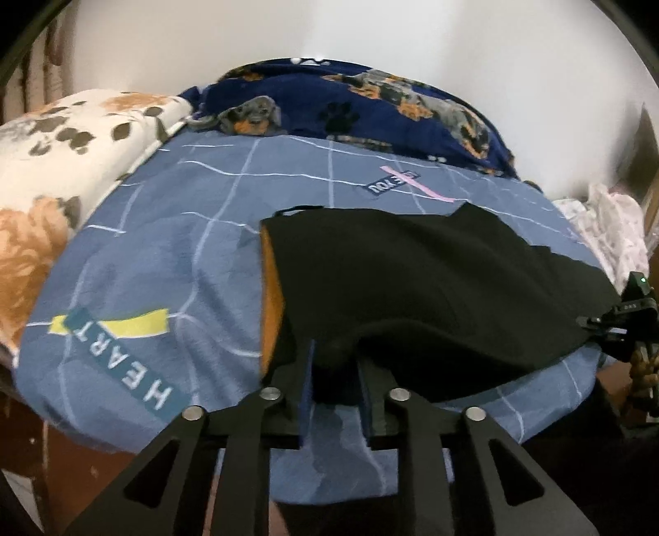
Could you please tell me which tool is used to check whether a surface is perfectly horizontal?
A spirit level
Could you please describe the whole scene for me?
A black piece of fabric with an orange edge lies on a bed, with the dark jaws of a gripper in front of it. Behind it is a bunched navy cloth with an animal print, and a floral fabric item sits on the left. Part of another dark gripper is visible at the right edge.
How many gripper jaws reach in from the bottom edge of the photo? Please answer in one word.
Two
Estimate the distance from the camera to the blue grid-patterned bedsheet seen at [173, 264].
7.5 in
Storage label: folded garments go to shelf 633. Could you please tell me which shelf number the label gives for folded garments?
The label gives shelf 633 for folded garments.
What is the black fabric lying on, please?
A bed with a blue sheet
